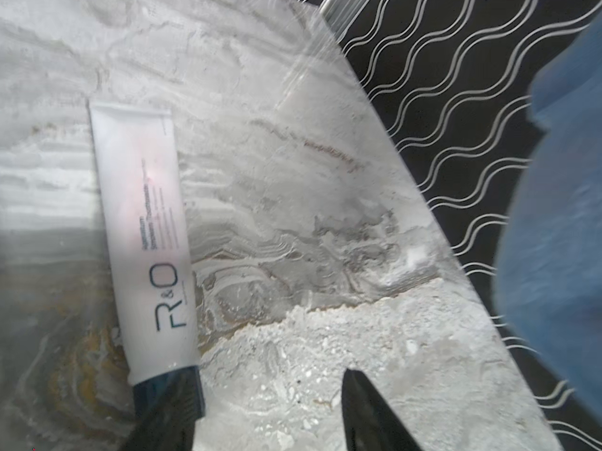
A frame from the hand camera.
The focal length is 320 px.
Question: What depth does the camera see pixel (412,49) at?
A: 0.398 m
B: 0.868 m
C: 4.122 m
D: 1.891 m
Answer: A

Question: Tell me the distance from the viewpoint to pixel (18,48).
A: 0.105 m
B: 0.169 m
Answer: B

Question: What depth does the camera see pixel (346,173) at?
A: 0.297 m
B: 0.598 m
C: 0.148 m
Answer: A

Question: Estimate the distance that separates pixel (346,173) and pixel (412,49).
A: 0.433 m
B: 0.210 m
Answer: B

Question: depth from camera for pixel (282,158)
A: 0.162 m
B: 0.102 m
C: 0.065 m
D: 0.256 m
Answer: D

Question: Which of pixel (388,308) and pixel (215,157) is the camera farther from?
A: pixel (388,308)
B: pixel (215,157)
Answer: A

